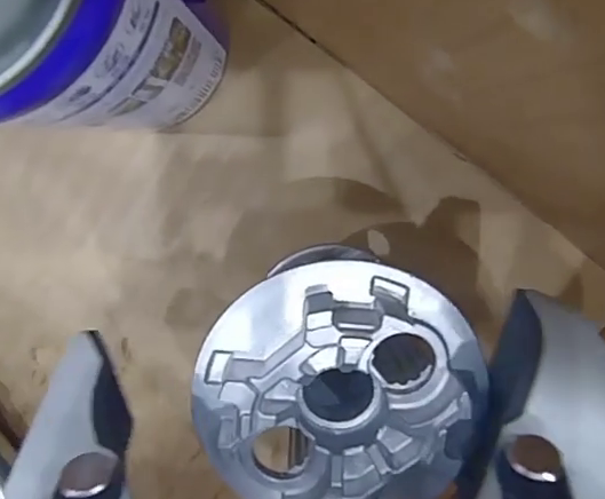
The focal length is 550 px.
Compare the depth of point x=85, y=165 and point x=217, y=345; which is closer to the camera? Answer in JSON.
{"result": "point x=217, y=345"}

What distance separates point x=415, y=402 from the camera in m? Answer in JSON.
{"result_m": 0.099}

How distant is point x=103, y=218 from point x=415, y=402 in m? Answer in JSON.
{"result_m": 0.100}

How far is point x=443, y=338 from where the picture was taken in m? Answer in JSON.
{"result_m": 0.097}

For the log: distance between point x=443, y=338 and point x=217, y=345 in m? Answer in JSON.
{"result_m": 0.041}

